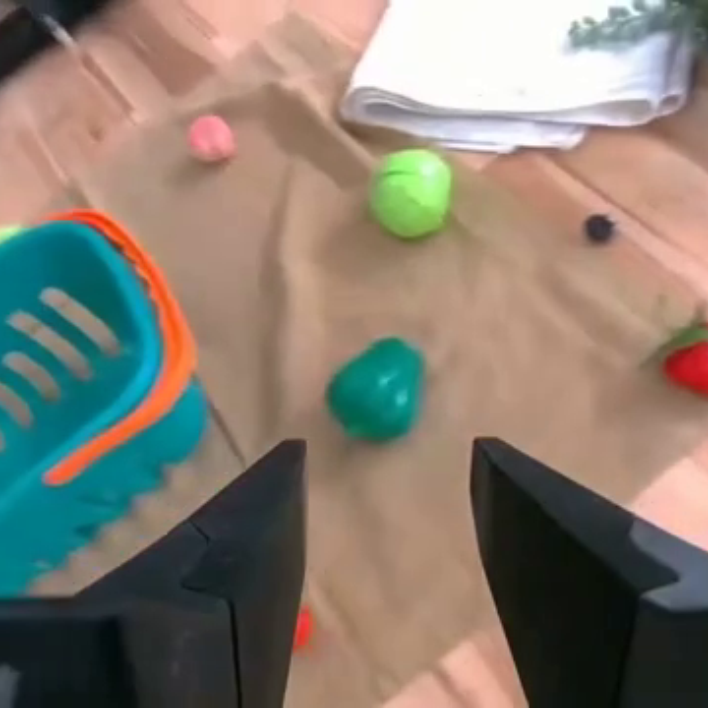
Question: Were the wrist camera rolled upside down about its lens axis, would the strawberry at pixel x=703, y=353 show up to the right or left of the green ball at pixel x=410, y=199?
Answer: left

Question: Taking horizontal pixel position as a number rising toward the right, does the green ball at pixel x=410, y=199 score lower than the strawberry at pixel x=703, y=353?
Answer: yes

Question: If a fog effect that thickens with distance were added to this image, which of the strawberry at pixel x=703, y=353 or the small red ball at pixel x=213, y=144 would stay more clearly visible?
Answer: the strawberry

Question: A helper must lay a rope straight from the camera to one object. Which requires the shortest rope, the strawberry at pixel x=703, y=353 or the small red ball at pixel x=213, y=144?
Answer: the strawberry

